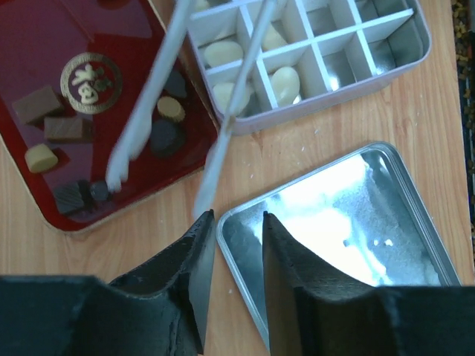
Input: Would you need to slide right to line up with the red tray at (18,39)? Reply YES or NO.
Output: NO
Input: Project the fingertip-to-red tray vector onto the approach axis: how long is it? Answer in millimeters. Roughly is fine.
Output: 203
